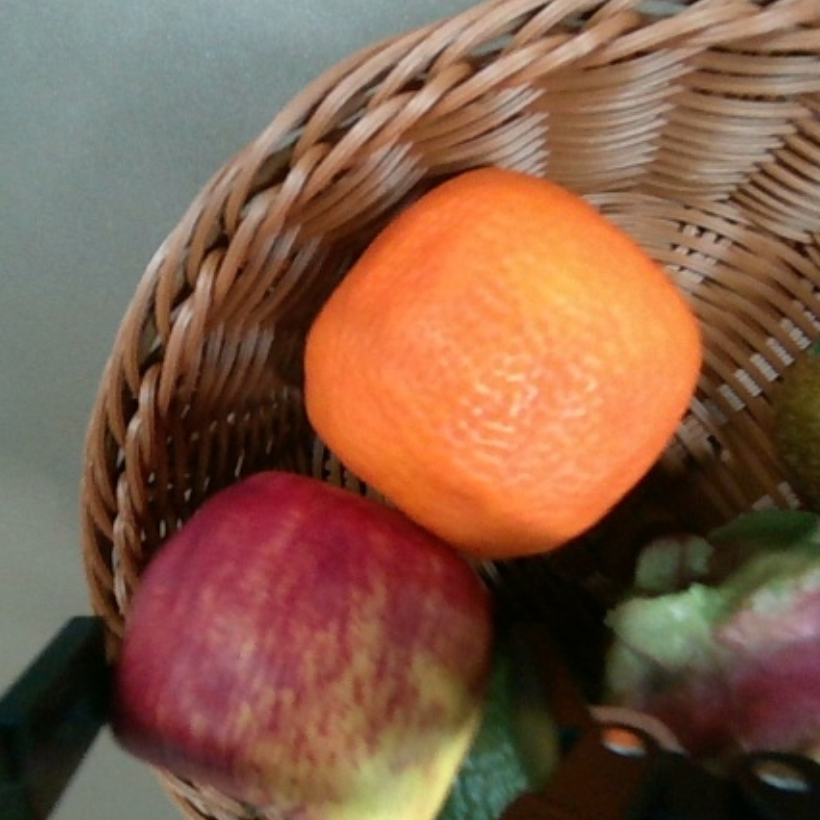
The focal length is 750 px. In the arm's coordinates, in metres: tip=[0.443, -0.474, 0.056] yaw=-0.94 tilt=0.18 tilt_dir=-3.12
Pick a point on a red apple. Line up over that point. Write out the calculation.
Red apple: at (297, 651)
Going straight down, the gripper lands at: (311, 671)
Gap right in the image ≈ 0.005 m
Gap up in the image ≈ 0.029 m
Image right, in the arm's axes = (cos(yaw), sin(yaw)) = (cos(-0.94), sin(-0.94)) = (0.590, -0.808)
Image up, in the arm's axes = (-sin(yaw), cos(yaw)) = (0.808, 0.590)
Move = gap right × image right + gap up × image up = 0.005 × (0.590, -0.808) + 0.029 × (0.808, 0.590) = (0.026, 0.013) m
New position = tip + move = (0.443, -0.474) + (0.026, 0.013) = (0.469, -0.461) m
Distance to move = √(0.026² + 0.013²) = 0.029 m
Lined up before moving (within 0.02 m)? 0.029 ≥ 0.02, so no
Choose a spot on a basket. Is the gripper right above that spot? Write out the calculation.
Basket: at (170, 382)
Going straight down, the gripper lands at: (311, 671)
Gap right in the image ≈ -0.025 m
Gap up in the image ≈ 0.066 m
Image right, in the arm's axes = (cos(yaw), sin(yaw)) = (cos(-0.94), sin(-0.94)) = (0.590, -0.808)
Image up, in the arm's axes = (-sin(yaw), cos(yaw)) = (0.808, 0.590)
Move = gap right × image right + gap up × image up = -0.025 × (0.590, -0.808) + 0.066 × (0.808, 0.590) = (0.039, 0.059) m
New position = tip + move = (0.443, -0.474) + (0.039, 0.059) = (0.482, -0.415) m
Distance to move = √(0.039² + 0.059²) = 0.071 m
Lined up (within 0.02 m)? 0.071 ≥ 0.02, so no
